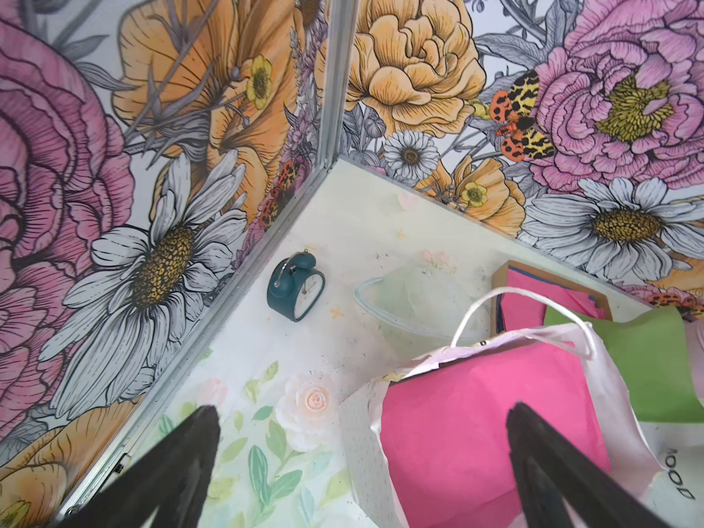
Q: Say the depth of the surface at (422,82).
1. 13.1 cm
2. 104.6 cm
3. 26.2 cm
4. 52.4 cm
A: 4. 52.4 cm
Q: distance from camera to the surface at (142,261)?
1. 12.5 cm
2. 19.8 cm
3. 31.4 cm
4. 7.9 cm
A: 3. 31.4 cm
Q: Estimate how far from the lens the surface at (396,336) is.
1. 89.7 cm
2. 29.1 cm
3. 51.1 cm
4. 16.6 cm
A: 3. 51.1 cm
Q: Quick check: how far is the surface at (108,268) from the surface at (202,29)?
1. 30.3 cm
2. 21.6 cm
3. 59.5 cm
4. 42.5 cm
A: 2. 21.6 cm
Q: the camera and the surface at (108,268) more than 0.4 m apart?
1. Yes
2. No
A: 2. No
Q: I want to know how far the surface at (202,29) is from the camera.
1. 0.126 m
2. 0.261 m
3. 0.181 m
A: 2. 0.261 m
